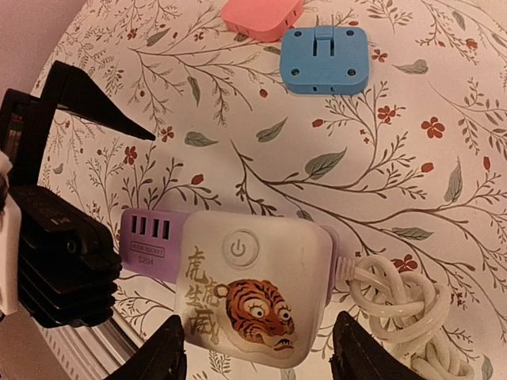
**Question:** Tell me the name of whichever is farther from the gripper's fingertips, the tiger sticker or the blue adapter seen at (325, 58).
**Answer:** The blue adapter

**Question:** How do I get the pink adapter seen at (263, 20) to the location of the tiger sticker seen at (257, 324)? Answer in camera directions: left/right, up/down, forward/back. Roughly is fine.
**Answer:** Left 6 millimeters / down 184 millimeters / back 110 millimeters

